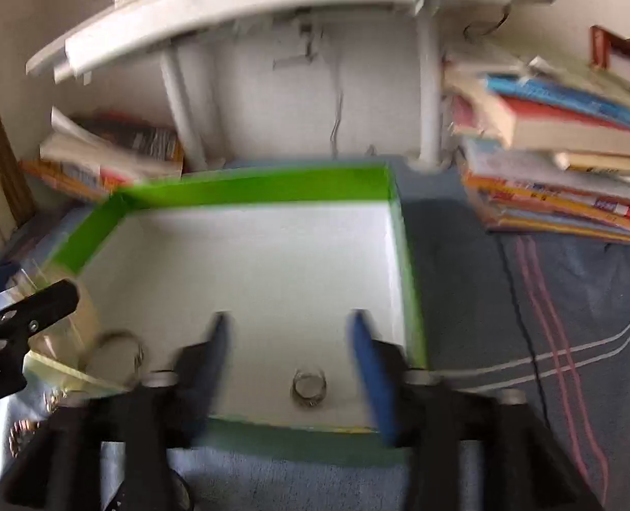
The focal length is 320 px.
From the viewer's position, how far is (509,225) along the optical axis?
0.255 m

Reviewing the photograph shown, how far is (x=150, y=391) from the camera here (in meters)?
0.069

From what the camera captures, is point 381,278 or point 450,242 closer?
point 381,278

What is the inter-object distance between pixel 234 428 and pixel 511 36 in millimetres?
490

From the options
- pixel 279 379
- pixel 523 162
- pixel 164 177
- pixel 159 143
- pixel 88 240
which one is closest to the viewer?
pixel 279 379

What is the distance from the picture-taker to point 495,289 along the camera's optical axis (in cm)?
22.1

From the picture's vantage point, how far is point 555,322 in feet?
0.613

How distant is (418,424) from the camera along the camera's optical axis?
0.221ft

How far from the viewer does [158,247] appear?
29.7 centimetres

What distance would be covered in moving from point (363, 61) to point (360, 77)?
0.025 metres

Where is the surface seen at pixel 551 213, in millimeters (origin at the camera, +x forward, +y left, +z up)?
(245, -235, 37)

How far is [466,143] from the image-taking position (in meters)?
0.241

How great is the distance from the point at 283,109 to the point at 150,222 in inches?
10.62

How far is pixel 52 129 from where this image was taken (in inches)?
15.90

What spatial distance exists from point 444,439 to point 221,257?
0.827 feet

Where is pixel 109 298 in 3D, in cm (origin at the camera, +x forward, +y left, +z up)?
(25.5, 19.7, -4.4)

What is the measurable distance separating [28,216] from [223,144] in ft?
1.247

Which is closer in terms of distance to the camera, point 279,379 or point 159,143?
point 279,379

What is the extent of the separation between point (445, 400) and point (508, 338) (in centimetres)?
15.8

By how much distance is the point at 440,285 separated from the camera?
0.763 ft

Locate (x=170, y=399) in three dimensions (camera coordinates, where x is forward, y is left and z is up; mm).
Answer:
(70, 37, -39)

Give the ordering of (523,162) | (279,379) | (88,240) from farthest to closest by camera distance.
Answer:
(88,240)
(523,162)
(279,379)

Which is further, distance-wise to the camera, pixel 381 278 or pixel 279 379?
pixel 381 278
